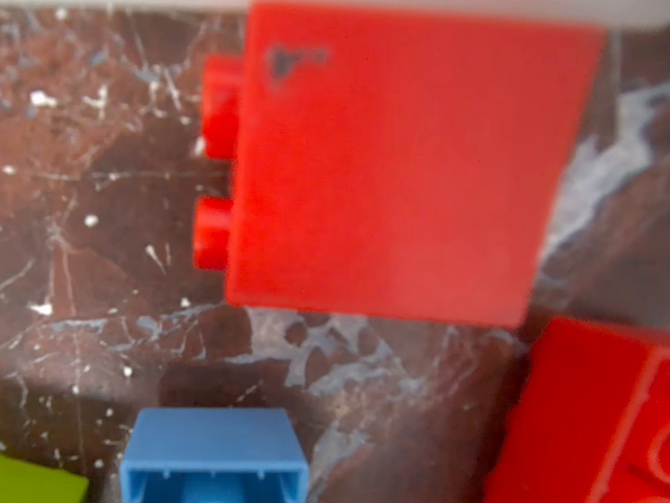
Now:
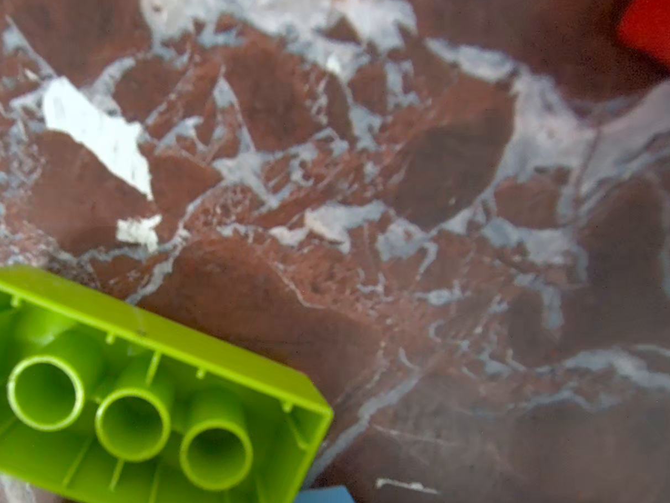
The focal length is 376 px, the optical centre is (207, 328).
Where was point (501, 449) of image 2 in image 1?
out of view
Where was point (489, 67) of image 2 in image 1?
out of view
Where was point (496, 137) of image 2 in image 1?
out of view
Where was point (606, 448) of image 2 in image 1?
out of view
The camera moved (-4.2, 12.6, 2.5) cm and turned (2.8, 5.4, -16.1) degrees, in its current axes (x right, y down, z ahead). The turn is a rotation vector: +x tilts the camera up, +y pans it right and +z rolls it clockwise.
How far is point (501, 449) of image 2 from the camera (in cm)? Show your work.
In image 1: out of view, so can't triangulate
Estimated depth ≈ 9.2 cm
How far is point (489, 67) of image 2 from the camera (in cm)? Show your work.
In image 1: out of view, so can't triangulate
Estimated depth ≈ 7.4 cm
